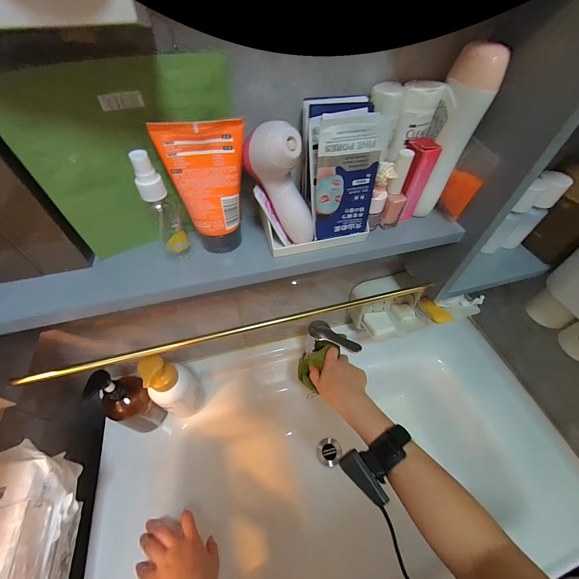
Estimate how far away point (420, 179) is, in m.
0.31
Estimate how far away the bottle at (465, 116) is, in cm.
29.4
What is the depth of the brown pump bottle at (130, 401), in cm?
49.3
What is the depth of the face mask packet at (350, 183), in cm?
27.8
